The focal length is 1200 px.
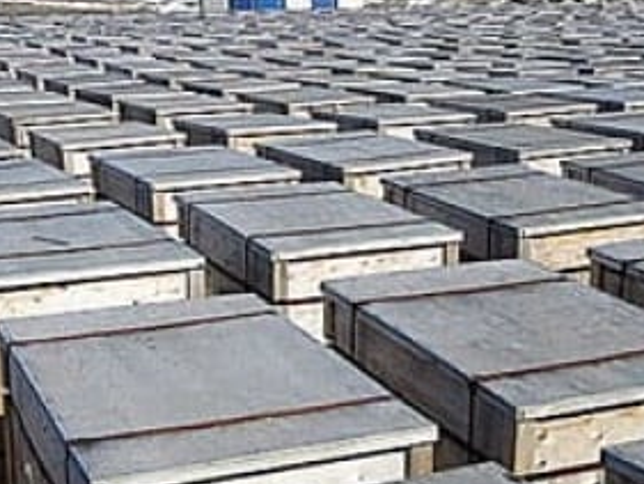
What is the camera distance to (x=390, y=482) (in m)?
3.46

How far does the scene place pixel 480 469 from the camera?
341cm

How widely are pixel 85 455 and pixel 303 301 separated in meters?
2.46

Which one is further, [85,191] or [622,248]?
[85,191]

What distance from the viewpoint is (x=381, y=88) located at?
1460cm

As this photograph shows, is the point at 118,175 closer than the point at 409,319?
No

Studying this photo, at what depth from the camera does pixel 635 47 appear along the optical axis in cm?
2536

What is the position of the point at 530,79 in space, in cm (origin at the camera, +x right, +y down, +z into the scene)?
(289, -225, 1659)

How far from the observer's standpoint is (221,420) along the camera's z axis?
389cm

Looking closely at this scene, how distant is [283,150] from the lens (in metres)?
9.35

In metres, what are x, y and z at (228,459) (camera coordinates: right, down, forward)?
(-0.28, 0.66, 3.62)

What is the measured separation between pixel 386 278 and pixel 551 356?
4.28 feet

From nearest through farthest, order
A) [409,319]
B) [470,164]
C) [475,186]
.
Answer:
[409,319] < [475,186] < [470,164]

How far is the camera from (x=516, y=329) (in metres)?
4.83

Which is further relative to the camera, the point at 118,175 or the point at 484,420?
the point at 118,175

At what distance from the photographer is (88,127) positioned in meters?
11.1

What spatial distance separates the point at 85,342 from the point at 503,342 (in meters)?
1.64

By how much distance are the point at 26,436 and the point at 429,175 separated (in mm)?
4272

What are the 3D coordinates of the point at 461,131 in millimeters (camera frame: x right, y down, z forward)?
(1232, -967, 10548)

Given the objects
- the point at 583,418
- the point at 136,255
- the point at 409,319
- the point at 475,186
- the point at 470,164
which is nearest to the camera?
the point at 583,418

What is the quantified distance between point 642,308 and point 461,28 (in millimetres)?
32423

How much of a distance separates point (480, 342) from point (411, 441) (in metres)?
0.95

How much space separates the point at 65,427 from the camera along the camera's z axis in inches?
152
